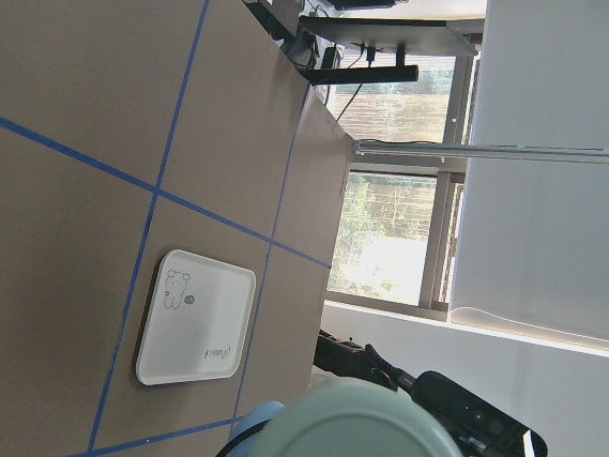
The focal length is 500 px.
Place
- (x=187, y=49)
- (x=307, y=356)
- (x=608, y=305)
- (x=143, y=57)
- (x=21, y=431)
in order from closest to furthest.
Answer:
(x=21, y=431)
(x=143, y=57)
(x=187, y=49)
(x=307, y=356)
(x=608, y=305)

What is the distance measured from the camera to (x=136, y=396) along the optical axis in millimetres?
800

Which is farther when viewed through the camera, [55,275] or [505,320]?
[505,320]

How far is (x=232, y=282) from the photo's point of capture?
101.2 cm

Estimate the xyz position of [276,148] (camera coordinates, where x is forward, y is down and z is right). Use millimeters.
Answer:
(1114, -180, -62)

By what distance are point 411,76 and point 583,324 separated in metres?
1.351

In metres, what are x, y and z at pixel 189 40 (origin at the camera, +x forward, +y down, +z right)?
(0.816, -0.308, -0.187)

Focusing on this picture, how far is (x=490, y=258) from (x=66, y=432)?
1.855 m

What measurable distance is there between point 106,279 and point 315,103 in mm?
746

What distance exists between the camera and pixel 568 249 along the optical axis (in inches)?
79.59

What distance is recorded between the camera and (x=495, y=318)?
6.903 feet

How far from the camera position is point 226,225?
97.1 cm

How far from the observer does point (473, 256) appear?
7.137 ft

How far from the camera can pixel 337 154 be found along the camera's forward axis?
144.3 cm

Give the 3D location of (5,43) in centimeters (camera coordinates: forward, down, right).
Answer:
(54.6, -20.3, -32.7)

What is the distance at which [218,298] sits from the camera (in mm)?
971

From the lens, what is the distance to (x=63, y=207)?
2.096 feet

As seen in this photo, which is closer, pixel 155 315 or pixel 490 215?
pixel 155 315

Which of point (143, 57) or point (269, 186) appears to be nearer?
point (143, 57)

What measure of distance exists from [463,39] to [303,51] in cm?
41.0

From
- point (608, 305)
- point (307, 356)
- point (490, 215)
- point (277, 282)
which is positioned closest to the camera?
point (277, 282)

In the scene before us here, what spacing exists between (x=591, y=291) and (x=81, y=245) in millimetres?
1960

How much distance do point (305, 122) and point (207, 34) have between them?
420 millimetres
